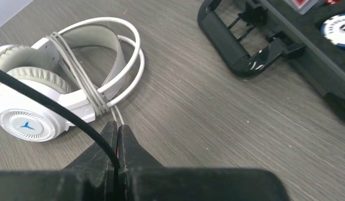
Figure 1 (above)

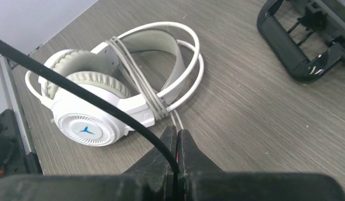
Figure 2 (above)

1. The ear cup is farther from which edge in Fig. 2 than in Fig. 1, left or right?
Left
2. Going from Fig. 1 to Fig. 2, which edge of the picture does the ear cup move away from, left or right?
Left
